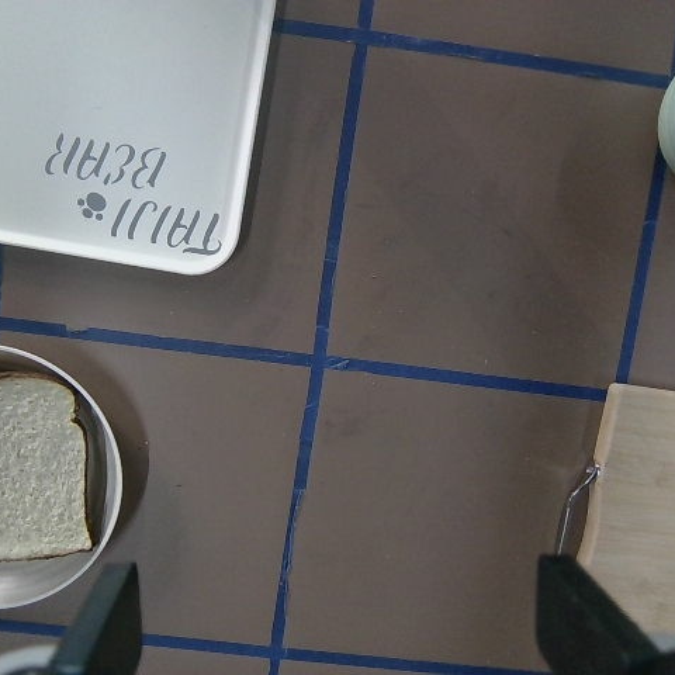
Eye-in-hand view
**How far in the gripper's pointing direction does the bread near (9, 439) lie beyond the fingertips (millimetres)? Tell me briefly.**
About 298 millimetres, forward only.

**How far do the fingertips need to slide left or right to match up with the bread near (9, 439) (millimetres)? Tell me briefly.**
Around 209 millimetres to the left.

